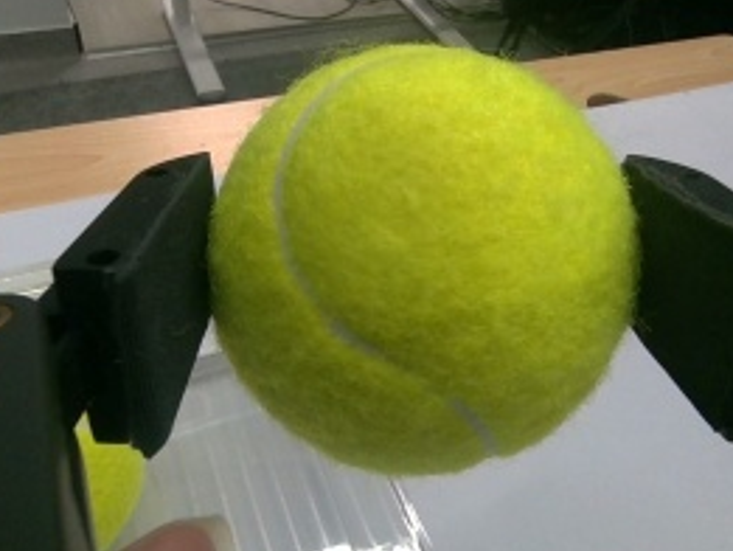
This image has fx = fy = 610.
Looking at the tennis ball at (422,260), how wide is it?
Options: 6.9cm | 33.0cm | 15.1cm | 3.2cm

6.9cm

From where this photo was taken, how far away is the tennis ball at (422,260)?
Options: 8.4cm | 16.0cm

8.4cm

